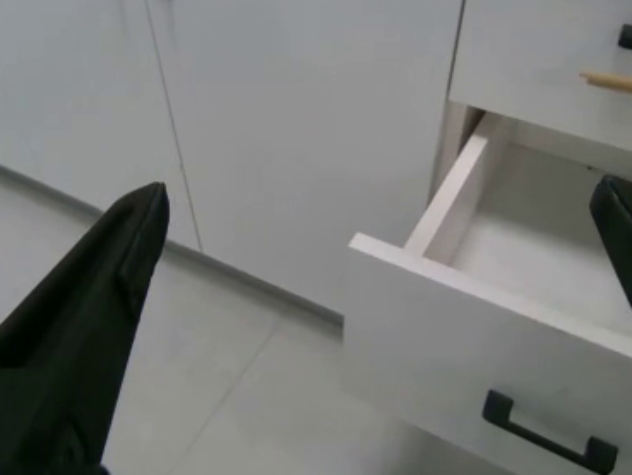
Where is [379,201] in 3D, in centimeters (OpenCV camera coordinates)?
(8.2, -4.4, 69.1)

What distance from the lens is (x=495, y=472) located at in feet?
2.603

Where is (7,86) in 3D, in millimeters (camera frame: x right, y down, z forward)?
(-511, -251, 945)

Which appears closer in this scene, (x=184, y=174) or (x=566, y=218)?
(x=566, y=218)

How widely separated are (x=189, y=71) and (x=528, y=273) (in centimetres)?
48.9

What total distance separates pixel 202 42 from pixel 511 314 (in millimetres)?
499

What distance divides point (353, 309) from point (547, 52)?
289 millimetres

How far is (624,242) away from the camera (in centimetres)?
11.5

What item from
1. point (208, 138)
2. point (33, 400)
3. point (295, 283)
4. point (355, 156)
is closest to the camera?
point (33, 400)

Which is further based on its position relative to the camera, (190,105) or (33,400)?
(190,105)

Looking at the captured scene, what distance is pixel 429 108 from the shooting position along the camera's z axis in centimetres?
57.7

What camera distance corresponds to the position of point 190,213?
0.910 metres

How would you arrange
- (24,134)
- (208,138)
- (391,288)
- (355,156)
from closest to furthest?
(391,288)
(355,156)
(208,138)
(24,134)

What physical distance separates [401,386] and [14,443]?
46.1 centimetres

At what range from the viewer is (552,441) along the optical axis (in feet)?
1.398

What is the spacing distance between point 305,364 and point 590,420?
1.859ft

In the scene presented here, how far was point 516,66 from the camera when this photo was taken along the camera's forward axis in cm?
50.6

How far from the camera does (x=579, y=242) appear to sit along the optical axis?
647 millimetres

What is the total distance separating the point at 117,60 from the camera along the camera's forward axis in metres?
0.772

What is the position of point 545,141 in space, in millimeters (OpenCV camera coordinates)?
(319, -132, 744)

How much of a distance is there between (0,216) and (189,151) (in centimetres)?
56.2

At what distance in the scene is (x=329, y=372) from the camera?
0.908 meters

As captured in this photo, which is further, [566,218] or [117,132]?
[117,132]
